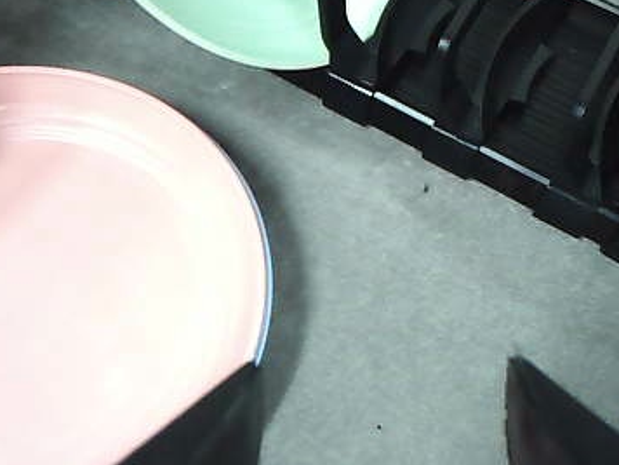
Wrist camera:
**Question:** Which way should the wrist camera pan, left or right, to bring the black plastic slotted dish rack seen at (451, 68) to the middle of the image? Format: JSON
**Answer:** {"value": "right"}

**Question:** Which side of the frame should the arm head for if it wants to avoid the black plastic slotted dish rack seen at (451, 68): right or left? Format: JSON
**Answer:** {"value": "left"}

**Question:** Placing a thin print of this photo face down on a lightbox and looking down through the paper, which side would the pink plate seen at (42, 265) appear on: left or right? Format: JSON
**Answer:** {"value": "right"}

